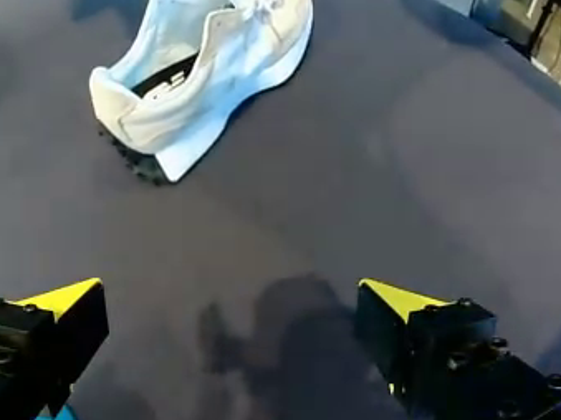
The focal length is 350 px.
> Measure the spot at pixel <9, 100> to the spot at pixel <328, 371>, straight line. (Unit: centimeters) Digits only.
55.3
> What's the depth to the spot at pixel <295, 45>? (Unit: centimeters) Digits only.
33.7
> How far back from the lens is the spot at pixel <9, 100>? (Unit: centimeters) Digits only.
39.7
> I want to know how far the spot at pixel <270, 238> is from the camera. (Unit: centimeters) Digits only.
30.0
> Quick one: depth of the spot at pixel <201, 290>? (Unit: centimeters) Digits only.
28.8
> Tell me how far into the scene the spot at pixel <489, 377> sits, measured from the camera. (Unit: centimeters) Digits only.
5.6
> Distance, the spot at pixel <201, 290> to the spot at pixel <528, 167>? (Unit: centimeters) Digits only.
34.1
